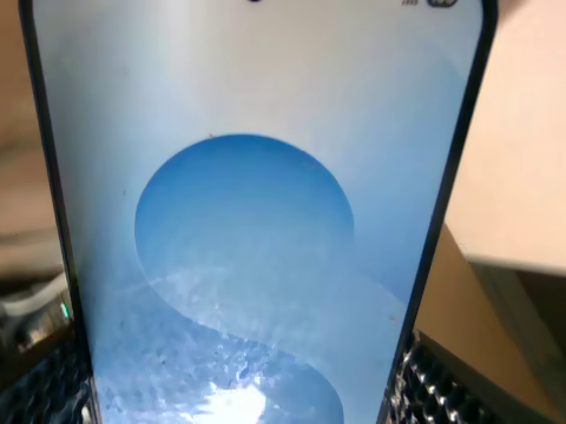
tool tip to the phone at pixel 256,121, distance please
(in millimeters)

Distance is 56 millimeters.

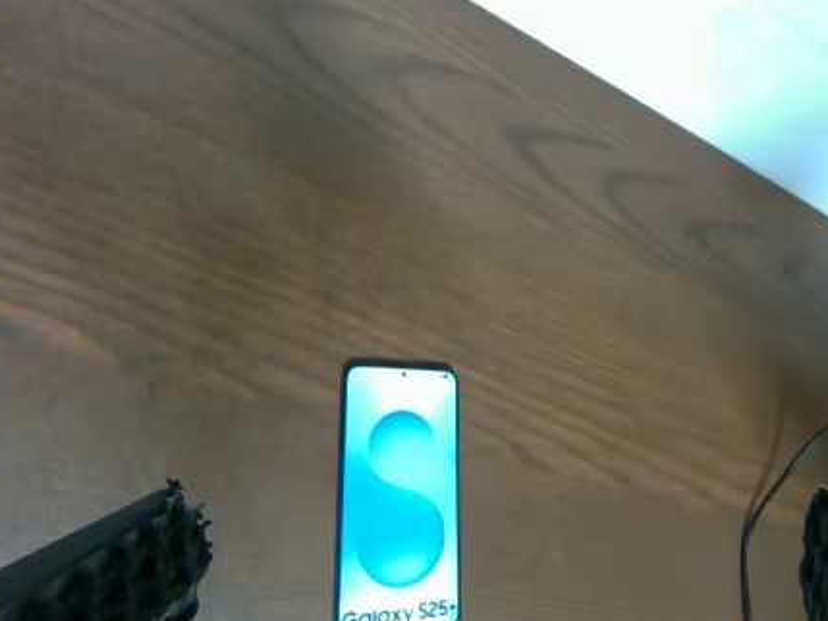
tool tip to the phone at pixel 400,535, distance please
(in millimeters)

Distance is 298 millimeters.

